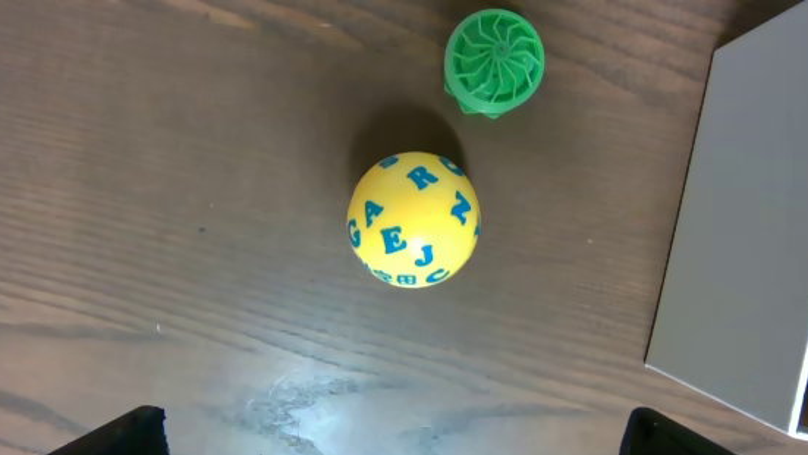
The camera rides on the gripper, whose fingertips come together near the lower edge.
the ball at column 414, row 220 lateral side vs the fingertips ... right
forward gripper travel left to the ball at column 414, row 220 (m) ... 0.12
